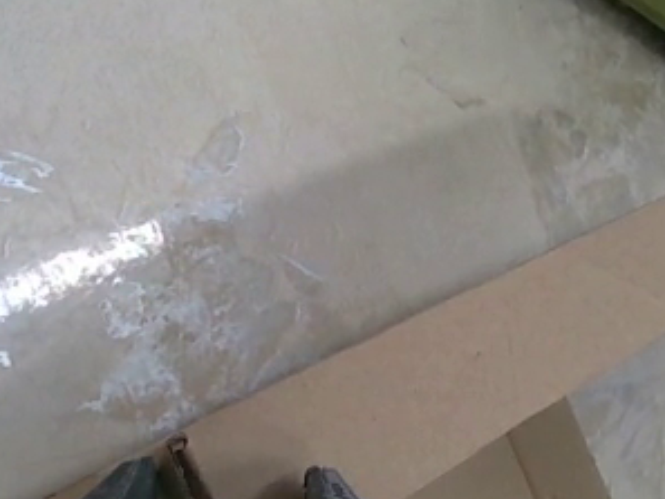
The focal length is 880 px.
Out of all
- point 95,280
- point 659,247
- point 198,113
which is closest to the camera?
point 659,247

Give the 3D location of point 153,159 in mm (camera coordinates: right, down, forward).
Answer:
(-61, -30, 297)

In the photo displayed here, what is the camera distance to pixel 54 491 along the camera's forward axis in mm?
250

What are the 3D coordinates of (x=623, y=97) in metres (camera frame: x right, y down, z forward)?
(0.147, -0.076, 0.463)

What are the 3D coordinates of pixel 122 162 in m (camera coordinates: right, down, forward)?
(-0.070, -0.029, 0.290)

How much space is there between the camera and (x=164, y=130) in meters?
0.302

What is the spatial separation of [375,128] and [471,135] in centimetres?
5.3

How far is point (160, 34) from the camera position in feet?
1.017

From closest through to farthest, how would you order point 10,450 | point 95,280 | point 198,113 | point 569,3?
1. point 10,450
2. point 95,280
3. point 198,113
4. point 569,3

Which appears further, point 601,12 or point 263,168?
point 601,12

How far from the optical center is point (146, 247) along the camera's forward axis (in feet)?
0.942

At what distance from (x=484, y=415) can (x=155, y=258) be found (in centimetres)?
14.9

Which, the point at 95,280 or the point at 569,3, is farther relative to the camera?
the point at 569,3

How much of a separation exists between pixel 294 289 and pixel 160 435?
7.5 cm

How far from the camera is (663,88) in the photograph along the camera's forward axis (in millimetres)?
486

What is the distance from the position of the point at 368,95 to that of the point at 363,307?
8.8 centimetres

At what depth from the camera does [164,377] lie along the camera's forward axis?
280 millimetres

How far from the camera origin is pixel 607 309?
0.669ft

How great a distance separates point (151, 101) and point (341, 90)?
8.4 centimetres

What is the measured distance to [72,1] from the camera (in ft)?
0.963

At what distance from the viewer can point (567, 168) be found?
424 mm

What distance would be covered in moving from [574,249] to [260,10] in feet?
0.583

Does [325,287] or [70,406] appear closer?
[70,406]
